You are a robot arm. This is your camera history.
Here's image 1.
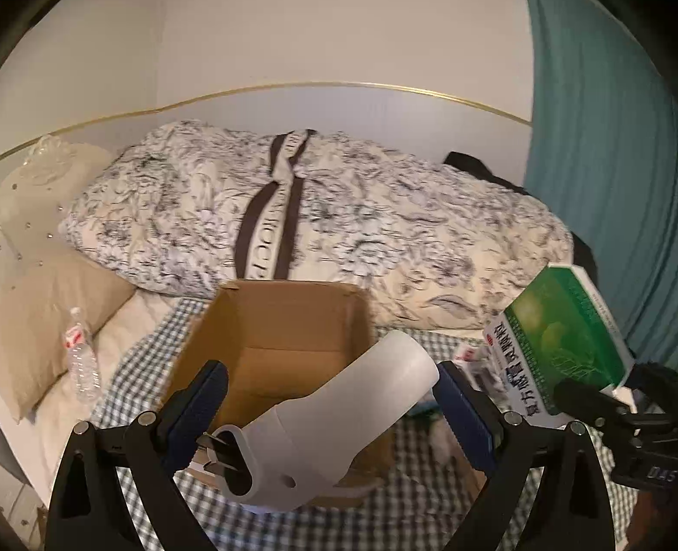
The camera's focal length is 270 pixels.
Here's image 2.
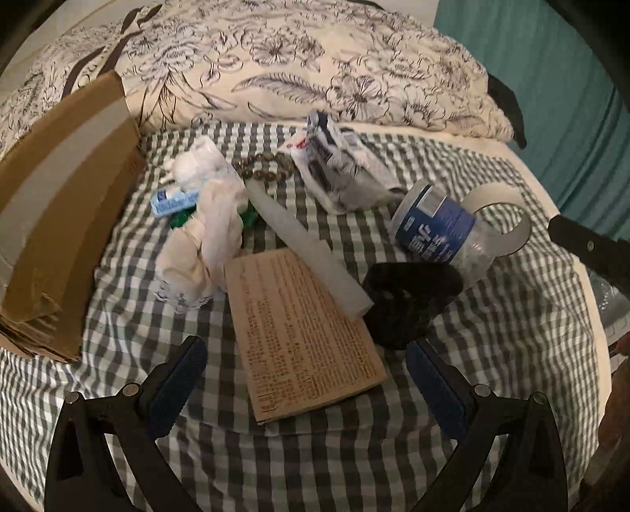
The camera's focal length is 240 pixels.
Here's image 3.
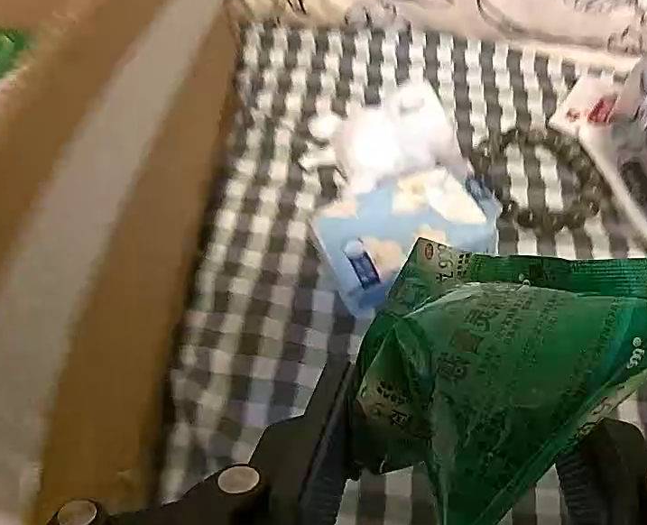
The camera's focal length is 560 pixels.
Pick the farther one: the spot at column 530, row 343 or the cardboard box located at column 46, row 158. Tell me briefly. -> Farther: the cardboard box located at column 46, row 158
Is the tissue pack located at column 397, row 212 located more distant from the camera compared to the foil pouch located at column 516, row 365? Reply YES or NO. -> YES.
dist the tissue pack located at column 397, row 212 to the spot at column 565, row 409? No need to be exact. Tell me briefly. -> ~168 mm
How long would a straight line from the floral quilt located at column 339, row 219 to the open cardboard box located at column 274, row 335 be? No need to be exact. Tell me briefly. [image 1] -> ~281 mm
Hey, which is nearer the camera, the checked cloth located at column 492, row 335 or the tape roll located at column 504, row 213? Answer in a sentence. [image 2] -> It looks like the checked cloth is nearer.
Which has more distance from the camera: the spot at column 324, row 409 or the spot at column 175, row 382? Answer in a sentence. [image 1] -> The spot at column 175, row 382, it's more distant.
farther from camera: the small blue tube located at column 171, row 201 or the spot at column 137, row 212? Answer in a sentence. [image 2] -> The spot at column 137, row 212 is farther.
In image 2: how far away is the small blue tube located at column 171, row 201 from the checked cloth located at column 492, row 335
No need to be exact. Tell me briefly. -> Straight line: 292 mm.
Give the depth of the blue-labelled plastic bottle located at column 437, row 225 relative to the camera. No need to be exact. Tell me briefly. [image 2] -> Roughly 158 mm from the viewpoint.
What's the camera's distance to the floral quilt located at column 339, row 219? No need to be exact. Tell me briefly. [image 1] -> Somewhere near 563 mm.
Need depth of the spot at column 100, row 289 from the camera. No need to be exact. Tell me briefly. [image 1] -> 446 mm from the camera.
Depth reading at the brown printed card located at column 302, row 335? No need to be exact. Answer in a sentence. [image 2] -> Its depth is about 126 mm.
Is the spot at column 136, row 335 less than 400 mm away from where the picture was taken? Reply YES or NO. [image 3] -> YES.
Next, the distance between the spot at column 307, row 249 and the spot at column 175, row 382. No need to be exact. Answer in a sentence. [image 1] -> I'd say 359 mm.
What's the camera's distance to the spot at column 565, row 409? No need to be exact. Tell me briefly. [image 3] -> Roughly 77 mm.
